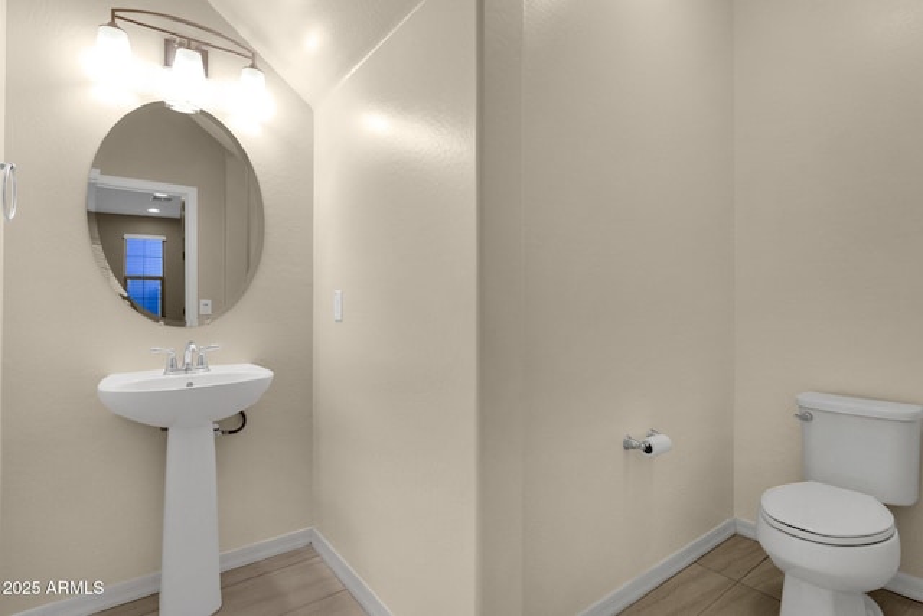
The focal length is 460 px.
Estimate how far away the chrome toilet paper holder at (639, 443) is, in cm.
168.7
